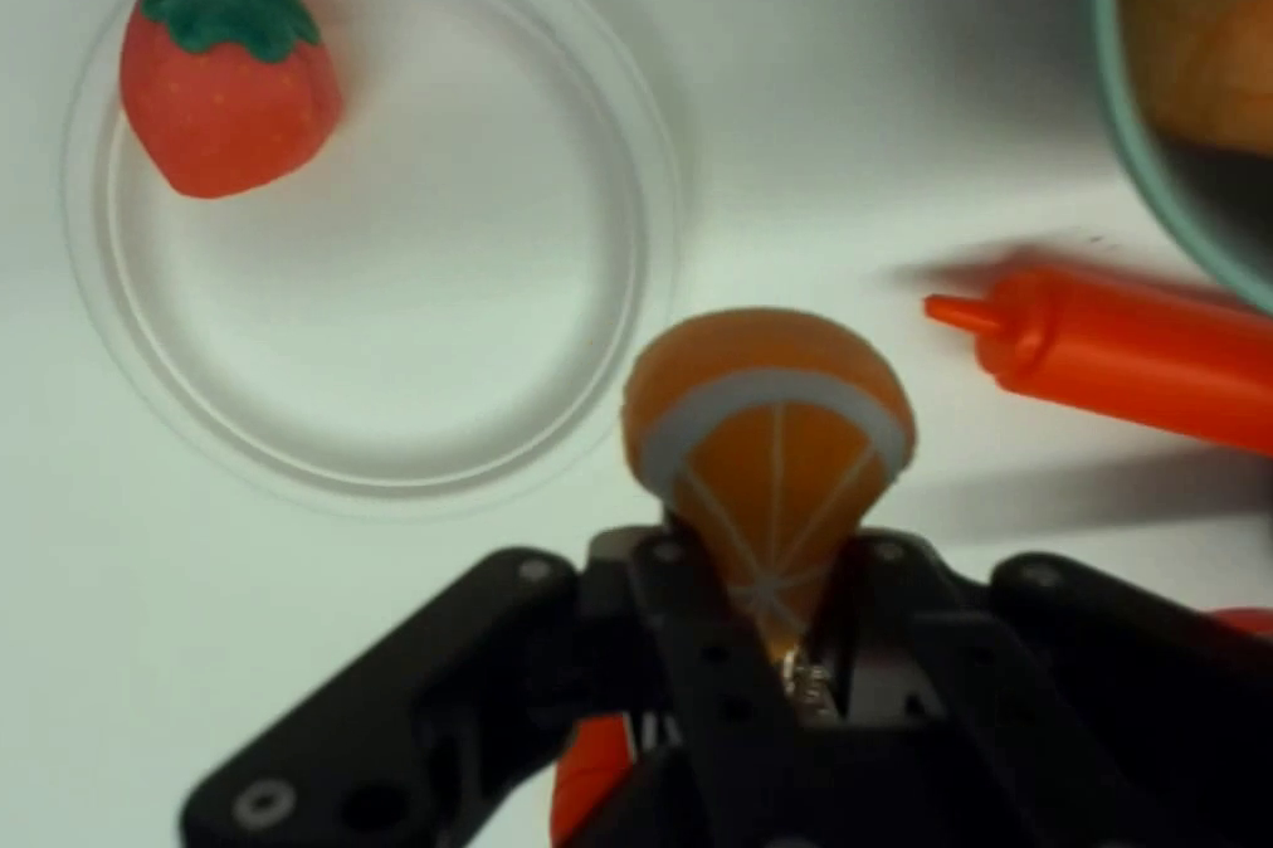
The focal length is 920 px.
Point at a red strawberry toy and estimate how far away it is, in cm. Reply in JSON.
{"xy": [230, 106], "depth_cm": 21.8}
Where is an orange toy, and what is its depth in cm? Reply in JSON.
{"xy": [769, 447], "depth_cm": 13.6}
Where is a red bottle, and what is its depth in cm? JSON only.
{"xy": [1169, 359], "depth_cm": 23.8}
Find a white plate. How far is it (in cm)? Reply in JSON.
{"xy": [378, 332], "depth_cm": 28.4}
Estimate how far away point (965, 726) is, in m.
0.088
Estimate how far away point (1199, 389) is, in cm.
24.0
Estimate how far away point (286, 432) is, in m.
0.299
